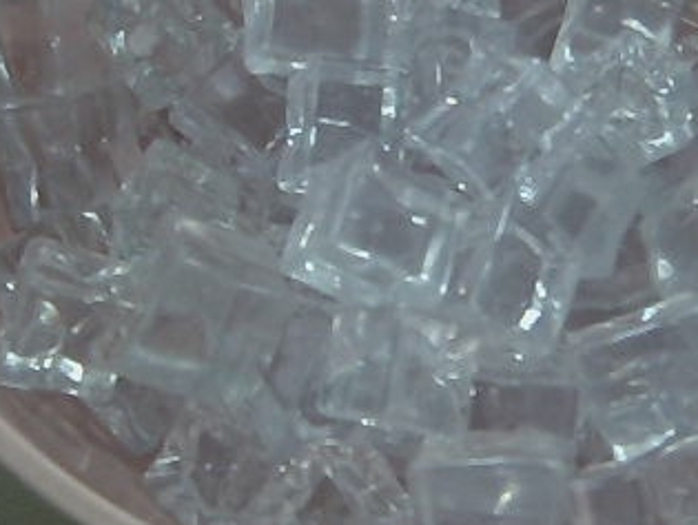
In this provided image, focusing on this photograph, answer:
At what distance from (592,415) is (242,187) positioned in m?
0.078

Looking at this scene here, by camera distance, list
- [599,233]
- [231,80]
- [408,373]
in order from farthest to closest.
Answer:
[231,80], [599,233], [408,373]

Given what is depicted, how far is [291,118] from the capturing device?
0.665 feet

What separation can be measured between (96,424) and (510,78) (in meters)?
0.094

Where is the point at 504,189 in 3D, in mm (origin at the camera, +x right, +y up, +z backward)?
(28, 13, -183)

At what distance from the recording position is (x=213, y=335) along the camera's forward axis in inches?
6.80

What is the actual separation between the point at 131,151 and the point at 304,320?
56 millimetres

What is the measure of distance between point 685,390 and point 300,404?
0.064 m

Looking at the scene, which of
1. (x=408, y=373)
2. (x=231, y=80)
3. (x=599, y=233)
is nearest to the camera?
(x=408, y=373)

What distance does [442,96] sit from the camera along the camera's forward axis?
194 mm

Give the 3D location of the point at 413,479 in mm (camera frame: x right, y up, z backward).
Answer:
(10, -33, -161)

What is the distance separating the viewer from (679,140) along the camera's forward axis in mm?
189

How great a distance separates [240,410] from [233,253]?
26 mm

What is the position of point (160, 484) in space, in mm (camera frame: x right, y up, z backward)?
(-31, -36, -174)

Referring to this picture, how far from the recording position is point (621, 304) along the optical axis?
7.36 inches

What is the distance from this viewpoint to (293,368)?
0.174m

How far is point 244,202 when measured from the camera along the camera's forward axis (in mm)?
196

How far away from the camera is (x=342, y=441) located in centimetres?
16.7

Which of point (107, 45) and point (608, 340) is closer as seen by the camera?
point (608, 340)

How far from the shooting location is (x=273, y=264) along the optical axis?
0.586 ft

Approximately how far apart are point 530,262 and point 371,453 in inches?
1.71

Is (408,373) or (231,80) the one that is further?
(231,80)

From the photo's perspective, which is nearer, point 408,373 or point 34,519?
point 408,373
